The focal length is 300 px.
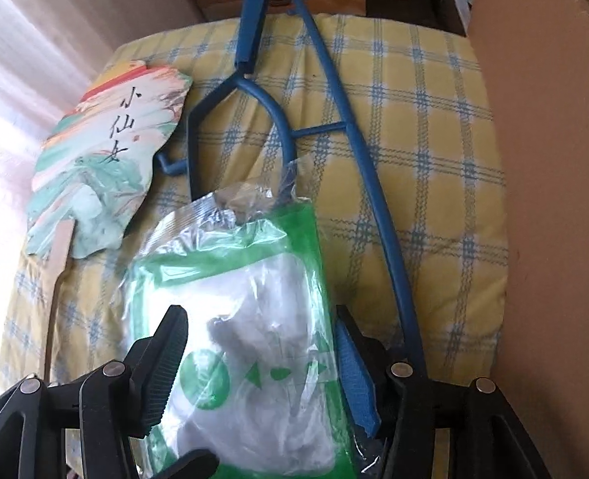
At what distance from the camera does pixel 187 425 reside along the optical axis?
124mm

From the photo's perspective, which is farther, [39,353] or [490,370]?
[39,353]

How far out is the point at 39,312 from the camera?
0.549 feet

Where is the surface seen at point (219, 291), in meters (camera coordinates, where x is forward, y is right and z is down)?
(0.139, -0.035, 0.025)

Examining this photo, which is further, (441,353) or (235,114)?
(235,114)

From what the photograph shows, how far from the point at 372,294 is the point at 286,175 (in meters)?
0.078

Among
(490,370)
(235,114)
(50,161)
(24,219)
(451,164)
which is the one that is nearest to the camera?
(490,370)

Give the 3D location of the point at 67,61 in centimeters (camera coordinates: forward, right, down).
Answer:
(22.6, -25.2, -20.6)

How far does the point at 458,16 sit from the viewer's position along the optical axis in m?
0.353

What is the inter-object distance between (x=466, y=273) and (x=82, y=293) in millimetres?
232

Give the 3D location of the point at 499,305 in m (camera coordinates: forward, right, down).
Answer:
(0.127, 0.108, 0.034)

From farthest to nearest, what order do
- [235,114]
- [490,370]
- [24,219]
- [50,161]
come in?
[24,219] > [50,161] > [235,114] > [490,370]

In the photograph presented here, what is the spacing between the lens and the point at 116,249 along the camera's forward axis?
16.7 centimetres

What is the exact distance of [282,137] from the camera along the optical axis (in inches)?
6.59

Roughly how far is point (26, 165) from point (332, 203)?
441 mm

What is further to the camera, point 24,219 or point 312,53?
point 24,219

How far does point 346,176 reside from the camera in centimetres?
16.0

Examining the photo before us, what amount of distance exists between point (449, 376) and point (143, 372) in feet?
0.437

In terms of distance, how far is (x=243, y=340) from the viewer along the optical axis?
12.8 centimetres

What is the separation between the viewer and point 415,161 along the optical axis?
15.7 centimetres

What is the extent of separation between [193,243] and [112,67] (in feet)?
0.792

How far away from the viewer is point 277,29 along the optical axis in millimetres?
199
